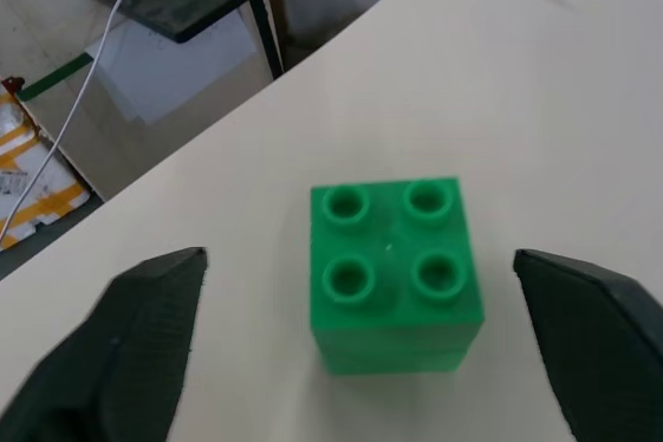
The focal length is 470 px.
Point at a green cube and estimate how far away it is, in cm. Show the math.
Position in the image: (396, 274)
Endpoints: (310, 282), (475, 272)
Size in the image = sqrt((475 - 310)^2 + (282 - 272)^2) = 165 px
True size: about 3.3 cm
Distance = focal length * true size / size in the image = 470 * 3.3 / 165 = 9.4 cm
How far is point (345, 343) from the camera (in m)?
0.097
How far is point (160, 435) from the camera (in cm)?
7.2
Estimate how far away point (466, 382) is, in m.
0.114
